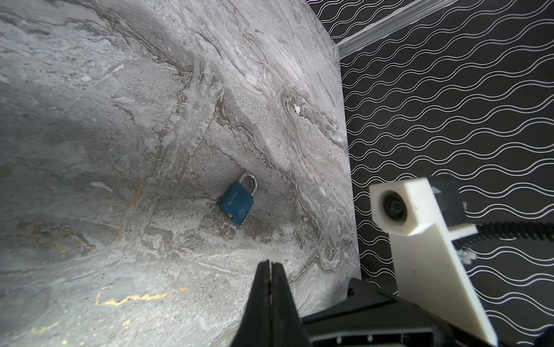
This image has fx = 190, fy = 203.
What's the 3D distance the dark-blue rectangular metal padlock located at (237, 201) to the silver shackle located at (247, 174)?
In the real scene, the dark-blue rectangular metal padlock located at (237, 201) and the silver shackle located at (247, 174) are separated by 41mm, point to point.

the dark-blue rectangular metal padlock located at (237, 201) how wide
Measured across, the dark-blue rectangular metal padlock located at (237, 201) comes to 37mm.

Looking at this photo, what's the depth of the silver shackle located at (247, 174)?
The estimated depth of the silver shackle located at (247, 174) from the camera is 258mm.

